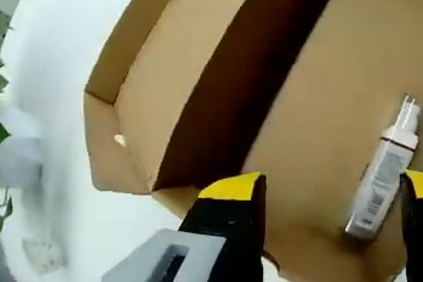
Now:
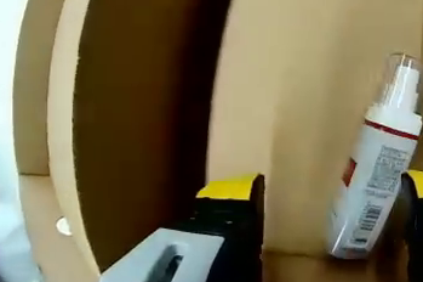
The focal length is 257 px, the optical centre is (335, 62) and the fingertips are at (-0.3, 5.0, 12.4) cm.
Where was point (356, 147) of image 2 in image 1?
[370, 150]
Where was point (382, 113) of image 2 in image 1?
[391, 131]
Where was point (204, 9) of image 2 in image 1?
[291, 33]
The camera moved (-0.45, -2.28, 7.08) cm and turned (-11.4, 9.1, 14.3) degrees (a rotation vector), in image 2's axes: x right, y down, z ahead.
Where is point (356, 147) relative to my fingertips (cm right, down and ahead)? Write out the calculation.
Match in image 1: (370, 150)
Lens distortion: small
Corrected for the turn = (370, 150) rotated by (11.4, -9.1, -14.3) degrees = (342, 90)
Disparity in y = 90 - 147 = -57 px
Pixels from centre = 90 - 62 = 28 px
Depth = (focal length · move down - pixels from centre · move ahead) / disparity = (257 · (-2.28) - 28 · 7.08) / (-57) = (-585.96 - 198.24) / (-57) = -784.2 / (-57) = 13.8 cm
Right of the camera ≈ 1.2 cm
Down from the camera ≈ 4.7 cm
From the fingertips = (right, down, depth) - fingertips = (1.2, 4.7, 13.8) - (-0.3, 5.0, 12.4) = (1.5, -0.3, 1.4) cm
Between the fingers? maybe
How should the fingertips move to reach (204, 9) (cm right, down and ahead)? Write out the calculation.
Match in image 1: (291, 33)
Lens distortion: too large to triangulate
Depth by eye ≈ 13.7 cm
Right of the camera ≈ -7.9 cm
Down from the camera ≈ -3.2 cm
From the fingertips = (right, down, depth) - fingertips = (-7.9, -3.2, 13.7) - (-0.3, 5.0, 12.4) = (-7.6, -8.2, 1.3) cm
Between the fingers? no
